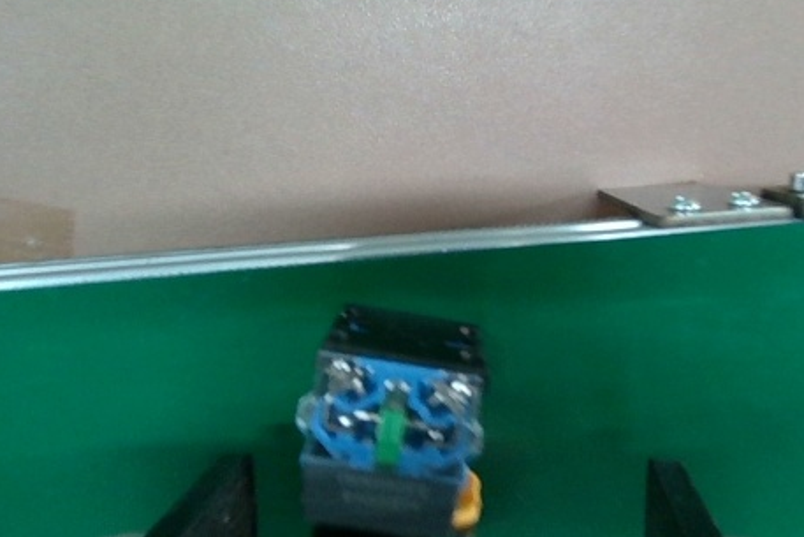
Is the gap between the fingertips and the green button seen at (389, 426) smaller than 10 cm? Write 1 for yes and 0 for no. 1
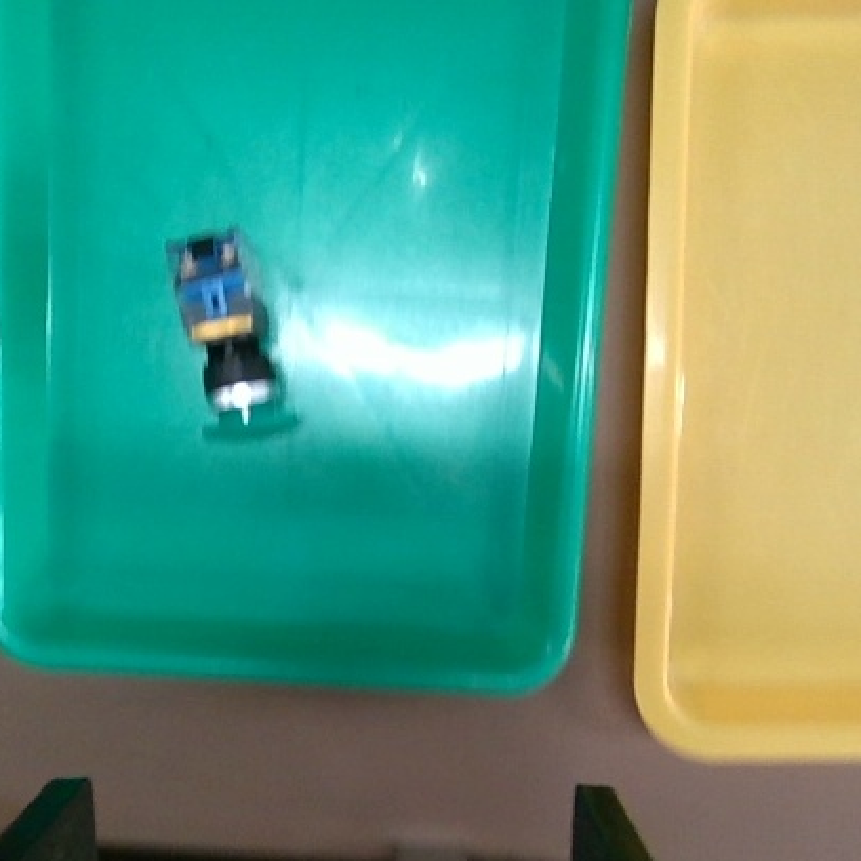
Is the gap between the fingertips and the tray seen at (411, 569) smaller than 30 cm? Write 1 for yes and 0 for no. 1
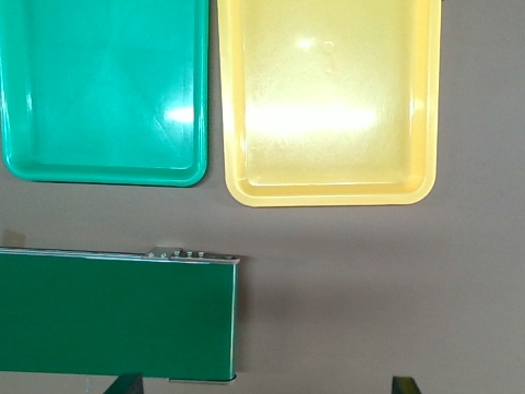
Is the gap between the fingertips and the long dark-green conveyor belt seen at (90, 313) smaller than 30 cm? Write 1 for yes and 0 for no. 0
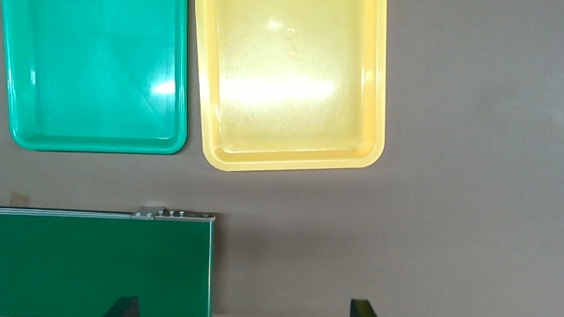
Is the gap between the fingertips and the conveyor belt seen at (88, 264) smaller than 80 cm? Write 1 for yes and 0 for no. 1
